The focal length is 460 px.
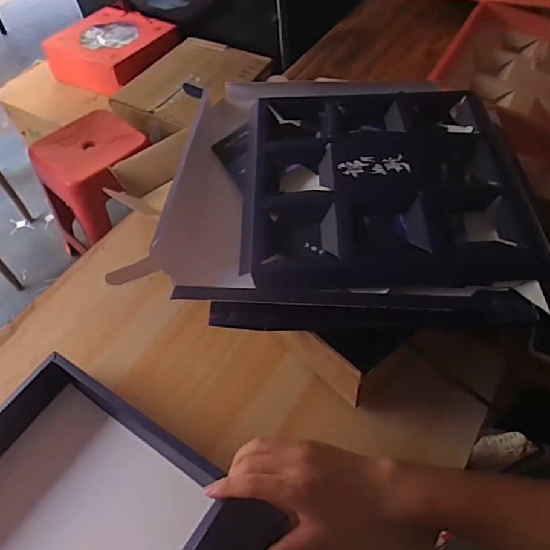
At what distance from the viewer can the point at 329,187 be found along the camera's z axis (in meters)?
0.58

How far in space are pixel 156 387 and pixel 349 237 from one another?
30.8cm

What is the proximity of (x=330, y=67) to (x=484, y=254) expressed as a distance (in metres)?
0.69

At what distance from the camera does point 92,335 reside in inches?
25.27

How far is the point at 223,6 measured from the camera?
223.7 cm

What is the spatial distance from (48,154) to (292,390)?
125.0 centimetres

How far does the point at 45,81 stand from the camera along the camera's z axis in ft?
6.61

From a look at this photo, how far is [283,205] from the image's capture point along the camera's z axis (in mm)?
584

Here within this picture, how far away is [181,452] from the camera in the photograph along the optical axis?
50.7 centimetres

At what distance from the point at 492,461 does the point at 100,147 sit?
161.6 cm

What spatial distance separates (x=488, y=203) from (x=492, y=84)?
0.51 metres

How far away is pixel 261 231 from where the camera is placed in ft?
1.80

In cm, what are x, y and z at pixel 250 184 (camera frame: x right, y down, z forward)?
(-3.2, -11.9, 61.0)

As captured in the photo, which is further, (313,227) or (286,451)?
(313,227)

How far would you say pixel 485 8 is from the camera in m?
0.92

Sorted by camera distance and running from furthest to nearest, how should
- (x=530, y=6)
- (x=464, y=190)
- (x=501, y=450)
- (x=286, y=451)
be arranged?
(x=501, y=450) > (x=530, y=6) > (x=464, y=190) > (x=286, y=451)

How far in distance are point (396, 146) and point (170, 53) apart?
1581 millimetres

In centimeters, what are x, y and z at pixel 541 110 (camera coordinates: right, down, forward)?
(44.9, -27.7, 77.8)

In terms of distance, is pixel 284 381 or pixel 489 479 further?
pixel 284 381

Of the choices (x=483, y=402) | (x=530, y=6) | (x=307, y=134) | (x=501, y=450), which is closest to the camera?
(x=483, y=402)

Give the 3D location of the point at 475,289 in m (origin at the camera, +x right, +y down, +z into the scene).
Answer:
(0.221, 0.016, 0.507)

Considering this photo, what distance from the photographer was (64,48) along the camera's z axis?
76.43 inches
